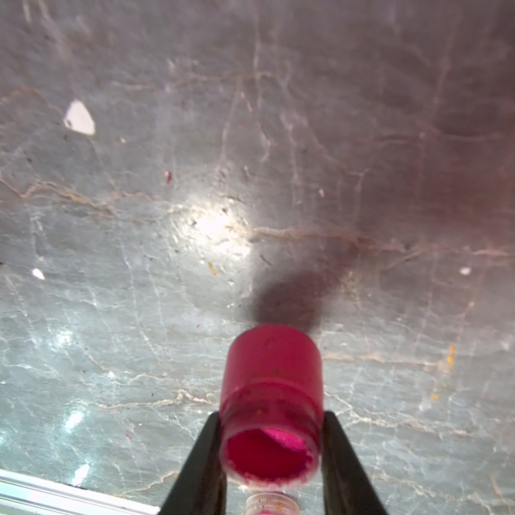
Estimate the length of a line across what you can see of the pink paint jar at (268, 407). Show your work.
True size ≈ 2.9 cm
Opposite edges: (220, 407), (322, 407)
Apparent size = 322 - 220 = 102 px
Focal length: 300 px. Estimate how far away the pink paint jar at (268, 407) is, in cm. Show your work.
Depth = focal length · true size / apparent size = 300 · 2.9 / 102 = 8.5 cm
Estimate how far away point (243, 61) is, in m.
0.08
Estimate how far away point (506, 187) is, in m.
0.08
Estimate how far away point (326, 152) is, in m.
0.08
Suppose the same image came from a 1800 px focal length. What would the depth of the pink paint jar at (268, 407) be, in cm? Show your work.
Depth = focal length · true size / apparent size = 1800 · 2.9 / 102 = 51.2 cm
